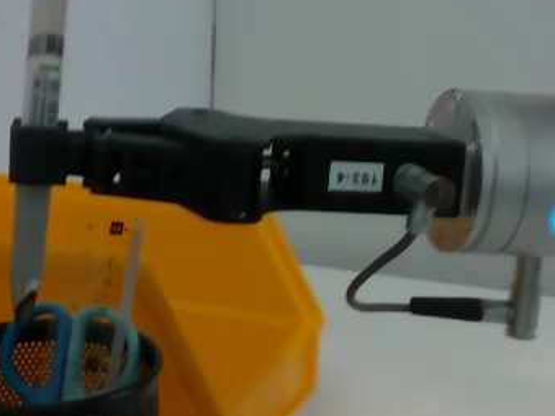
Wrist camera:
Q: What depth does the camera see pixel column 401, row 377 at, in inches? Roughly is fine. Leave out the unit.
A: 24
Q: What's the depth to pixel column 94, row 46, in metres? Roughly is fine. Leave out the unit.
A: 0.69
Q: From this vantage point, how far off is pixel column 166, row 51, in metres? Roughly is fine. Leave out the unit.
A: 0.80
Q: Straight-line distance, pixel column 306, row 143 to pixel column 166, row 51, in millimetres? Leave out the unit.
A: 490
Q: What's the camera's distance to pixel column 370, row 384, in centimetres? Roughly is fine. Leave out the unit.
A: 60
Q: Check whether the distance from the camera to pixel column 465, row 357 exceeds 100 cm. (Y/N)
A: N
